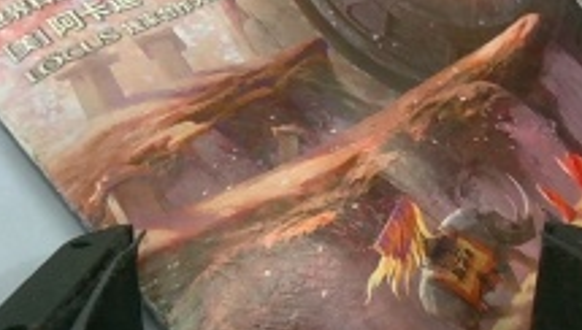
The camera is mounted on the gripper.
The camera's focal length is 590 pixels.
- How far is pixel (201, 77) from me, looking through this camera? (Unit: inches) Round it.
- 5 in
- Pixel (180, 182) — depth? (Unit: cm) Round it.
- 10 cm
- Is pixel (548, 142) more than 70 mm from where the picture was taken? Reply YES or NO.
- YES
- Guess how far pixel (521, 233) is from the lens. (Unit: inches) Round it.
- 4 in
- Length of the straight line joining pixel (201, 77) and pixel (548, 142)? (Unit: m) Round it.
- 0.07 m
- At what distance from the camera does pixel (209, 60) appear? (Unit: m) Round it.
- 0.13 m
